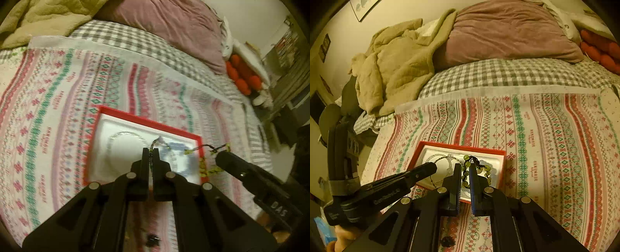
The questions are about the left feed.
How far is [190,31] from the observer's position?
447 mm

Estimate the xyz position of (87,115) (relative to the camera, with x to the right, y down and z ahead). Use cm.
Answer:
(-10.1, -1.1, 17.4)

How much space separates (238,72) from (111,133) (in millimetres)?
1021

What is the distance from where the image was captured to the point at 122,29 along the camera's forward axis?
29.7 centimetres

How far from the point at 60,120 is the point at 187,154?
0.213m

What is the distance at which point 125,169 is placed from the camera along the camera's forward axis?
5.28 inches

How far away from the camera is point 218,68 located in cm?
61.1

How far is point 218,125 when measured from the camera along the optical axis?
34.9cm

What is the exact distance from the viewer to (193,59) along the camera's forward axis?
48.1 cm

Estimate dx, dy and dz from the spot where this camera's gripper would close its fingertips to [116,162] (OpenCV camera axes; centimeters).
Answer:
(-4.0, 1.3, 0.3)

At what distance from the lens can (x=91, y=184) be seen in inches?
2.56

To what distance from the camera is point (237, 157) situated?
10.0 cm

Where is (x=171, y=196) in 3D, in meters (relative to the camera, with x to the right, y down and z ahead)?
(0.014, 0.048, 0.066)

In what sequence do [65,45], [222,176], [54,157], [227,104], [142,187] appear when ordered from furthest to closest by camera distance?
1. [227,104]
2. [222,176]
3. [65,45]
4. [54,157]
5. [142,187]

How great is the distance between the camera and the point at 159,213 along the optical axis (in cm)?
15.4

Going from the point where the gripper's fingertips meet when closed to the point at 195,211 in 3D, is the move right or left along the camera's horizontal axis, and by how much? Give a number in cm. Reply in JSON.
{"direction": "right", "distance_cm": 2.4}

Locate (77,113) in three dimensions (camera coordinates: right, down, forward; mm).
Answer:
(-116, -14, 165)

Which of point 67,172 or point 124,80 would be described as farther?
point 124,80

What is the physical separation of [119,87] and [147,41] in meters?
0.206

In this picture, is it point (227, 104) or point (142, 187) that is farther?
point (227, 104)

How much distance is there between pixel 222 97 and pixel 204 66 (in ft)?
0.654

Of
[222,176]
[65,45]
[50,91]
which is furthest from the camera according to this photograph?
[222,176]

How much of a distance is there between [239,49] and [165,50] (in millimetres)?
766

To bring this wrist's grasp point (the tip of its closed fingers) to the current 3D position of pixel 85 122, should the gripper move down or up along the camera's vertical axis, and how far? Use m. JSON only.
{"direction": "up", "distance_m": 0.034}

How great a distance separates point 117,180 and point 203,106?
0.379 m

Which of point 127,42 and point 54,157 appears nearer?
point 54,157

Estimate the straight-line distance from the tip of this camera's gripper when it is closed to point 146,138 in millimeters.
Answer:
41
